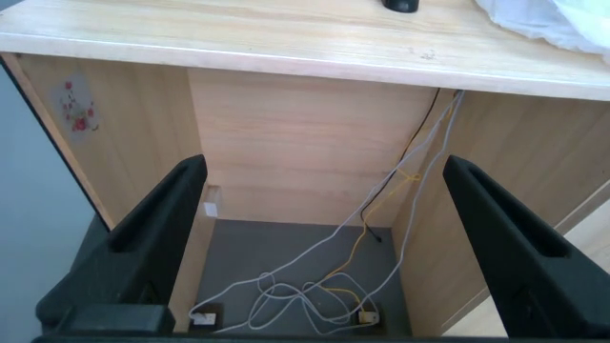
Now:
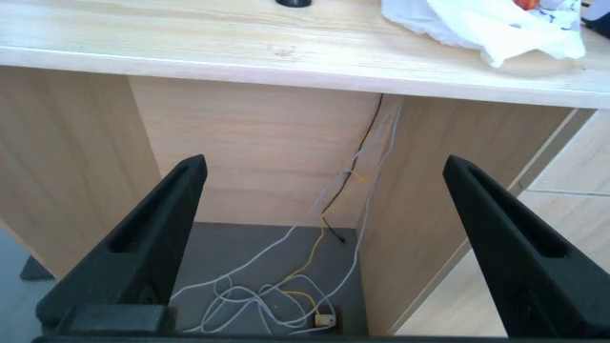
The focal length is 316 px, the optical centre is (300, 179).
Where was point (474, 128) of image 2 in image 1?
[554, 128]
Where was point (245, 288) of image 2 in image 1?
[288, 285]
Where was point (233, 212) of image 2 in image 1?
[273, 211]
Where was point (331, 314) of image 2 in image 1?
[374, 312]
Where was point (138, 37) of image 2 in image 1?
[288, 39]
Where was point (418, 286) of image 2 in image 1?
[481, 282]
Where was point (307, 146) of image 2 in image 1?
[356, 146]
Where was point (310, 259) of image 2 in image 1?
[350, 258]
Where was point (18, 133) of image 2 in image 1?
[119, 131]
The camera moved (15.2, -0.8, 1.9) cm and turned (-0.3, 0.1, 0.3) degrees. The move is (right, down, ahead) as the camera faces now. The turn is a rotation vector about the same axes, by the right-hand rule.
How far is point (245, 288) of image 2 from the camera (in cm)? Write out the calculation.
In image 1: (288, 285)
Lens distortion: small
With the camera's turn undone = (288, 285) rotated by (0.3, -0.1, -0.3) degrees = (288, 283)
Parallax in x = 288 - 245 = 43 px
Pixels from centre = 288 - 300 = -12 px
Depth = (focal length * move right - pixels from centre * move ahead) / parallax = (316 * 15.2 - (-12) * 1.9) / 43 = (4803.2 - (-22.8)) / 43 = 4826 / 43 = 112.2 cm
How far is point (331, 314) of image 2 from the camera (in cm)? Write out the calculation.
In image 1: (374, 312)
Lens distortion: small
With the camera's turn undone = (374, 312) rotated by (0.3, -0.1, -0.3) degrees = (374, 310)
Parallax in x = 374 - 331 = 43 px
Pixels from centre = 374 - 300 = 74 px
Depth = (focal length * move right - pixels from centre * move ahead) / parallax = (316 * 15.2 - 74 * 1.9) / 43 = (4803.2 - 140.6) / 43 = 4662.6 / 43 = 108.4 cm
